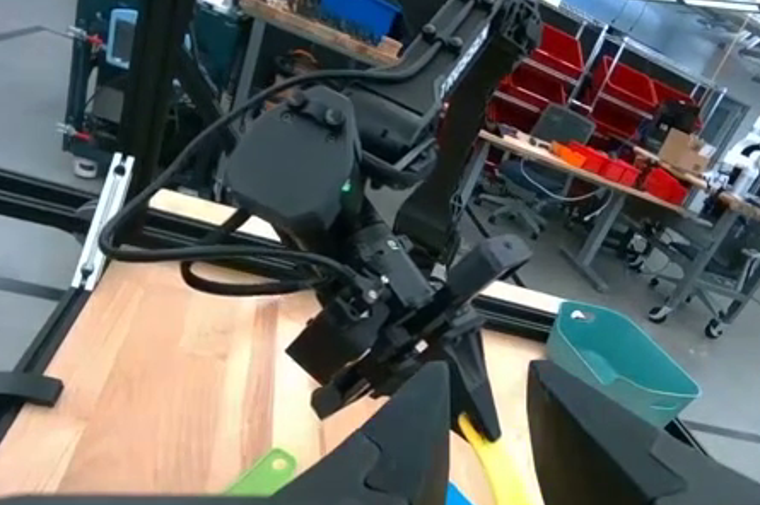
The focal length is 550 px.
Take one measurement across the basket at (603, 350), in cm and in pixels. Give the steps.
True size ≈ 21.0 cm
Opposite edges: (557, 318), (688, 403)
Size in the image = √((688 - 557)² + (403 - 318)²) = 156 px
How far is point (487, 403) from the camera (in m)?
0.35
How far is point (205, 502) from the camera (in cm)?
3.5
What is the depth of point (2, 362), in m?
1.43
